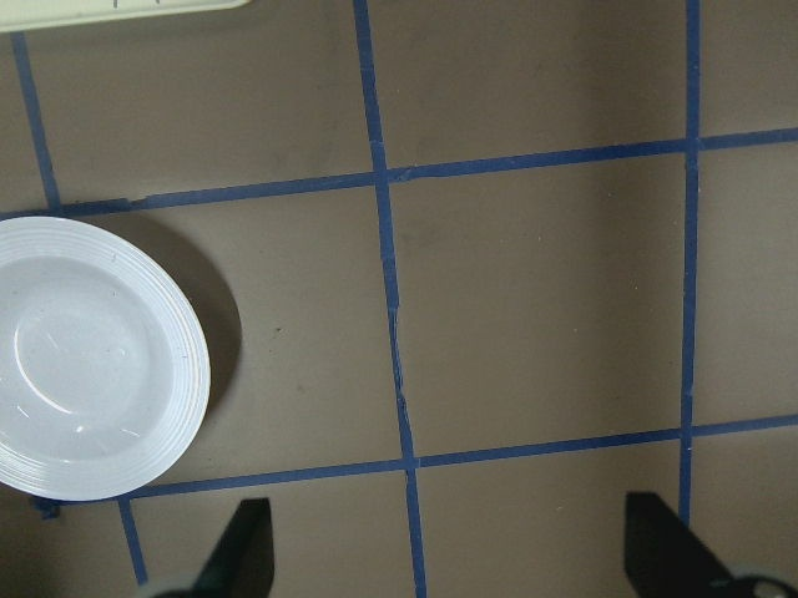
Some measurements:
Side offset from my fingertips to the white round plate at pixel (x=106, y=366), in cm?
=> 24.5 centimetres left
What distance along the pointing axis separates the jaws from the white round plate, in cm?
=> 29.2 centimetres
